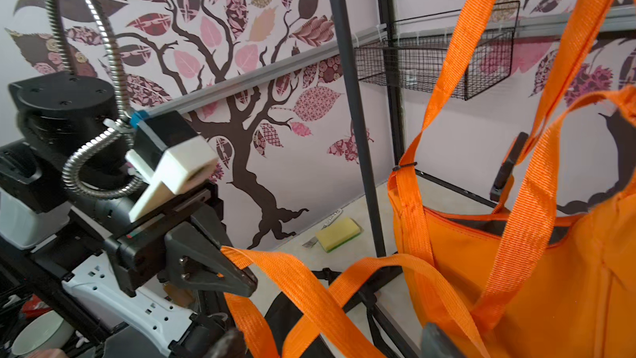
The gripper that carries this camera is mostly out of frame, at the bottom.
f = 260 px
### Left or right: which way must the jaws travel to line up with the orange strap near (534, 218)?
Right.

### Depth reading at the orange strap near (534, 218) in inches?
7.4 in.

